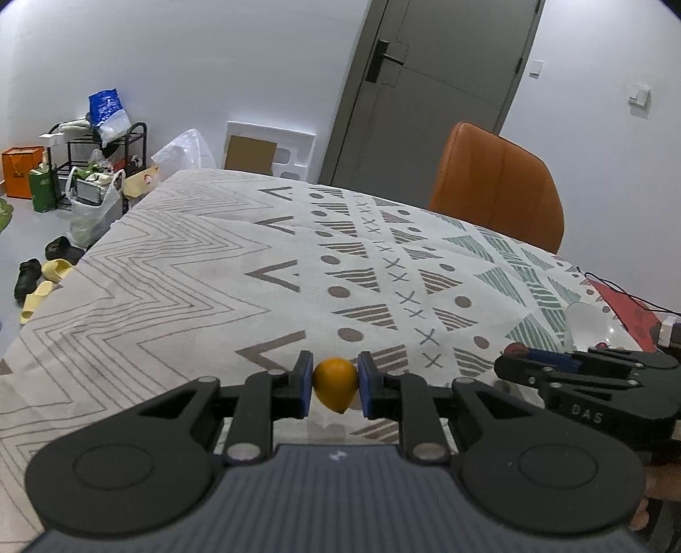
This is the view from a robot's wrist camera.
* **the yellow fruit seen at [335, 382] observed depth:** 12.5 cm
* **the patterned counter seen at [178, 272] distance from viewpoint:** 22.7 cm
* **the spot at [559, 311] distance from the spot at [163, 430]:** 43.9 cm
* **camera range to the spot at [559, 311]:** 34.4 cm
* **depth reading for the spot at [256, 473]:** 5.2 cm
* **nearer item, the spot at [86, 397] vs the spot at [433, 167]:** the spot at [86, 397]
